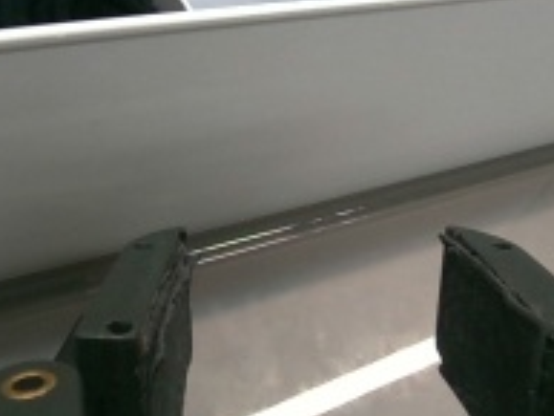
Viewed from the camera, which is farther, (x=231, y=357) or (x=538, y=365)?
(x=231, y=357)

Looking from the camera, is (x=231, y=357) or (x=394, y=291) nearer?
(x=231, y=357)

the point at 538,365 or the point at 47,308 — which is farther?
the point at 47,308

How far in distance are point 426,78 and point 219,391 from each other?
0.308 ft

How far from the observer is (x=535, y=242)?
0.681 ft

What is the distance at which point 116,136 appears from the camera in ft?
0.415

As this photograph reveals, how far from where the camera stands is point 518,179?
0.742 feet

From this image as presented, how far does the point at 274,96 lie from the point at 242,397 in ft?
0.235

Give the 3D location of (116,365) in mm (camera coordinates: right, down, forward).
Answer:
(-18, 18, 68)

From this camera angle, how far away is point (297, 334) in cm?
16.4

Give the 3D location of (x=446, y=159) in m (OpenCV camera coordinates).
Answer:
(0.055, -0.016, 0.207)

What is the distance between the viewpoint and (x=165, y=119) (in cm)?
12.9

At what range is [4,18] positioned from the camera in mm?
126

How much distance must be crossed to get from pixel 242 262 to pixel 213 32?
0.076 m

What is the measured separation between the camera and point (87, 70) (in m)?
0.110

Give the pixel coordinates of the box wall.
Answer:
(73,170)

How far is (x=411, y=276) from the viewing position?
0.610ft

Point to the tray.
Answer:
[503, 228]

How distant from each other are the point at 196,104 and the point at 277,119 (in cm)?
2.3
